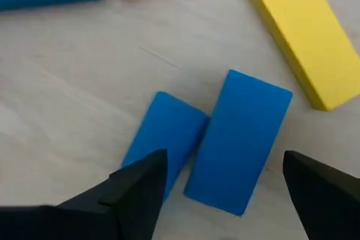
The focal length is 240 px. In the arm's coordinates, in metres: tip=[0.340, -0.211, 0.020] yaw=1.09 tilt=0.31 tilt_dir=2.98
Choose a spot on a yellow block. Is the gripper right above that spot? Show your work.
Yellow block: pixel (309, 37)
Where the gripper would land: (229, 157)
Offset right in the image ~ 0.037 m
Offset up in the image ~ 0.055 m
Image right, in the arm's axes = (cos(yaw), sin(yaw)) = (cos(1.09), sin(1.09)) = (0.462, 0.887)
Image up, in the arm's axes = (-sin(yaw), cos(yaw)) = (-0.887, 0.462)
Move = offset right * image right + offset up * image up = 0.037 * (0.462, 0.887) + 0.055 * (-0.887, 0.462) = (-0.032, 0.058) m
Target = tip + move = (0.340, -0.211) + (-0.032, 0.058) = (0.308, -0.153) m
Length of the move = sqrt((-0.032)**2 + 0.058**2) = 0.066 m
Lined up (within 0.02 m)? 0.066 >= 0.02, so no
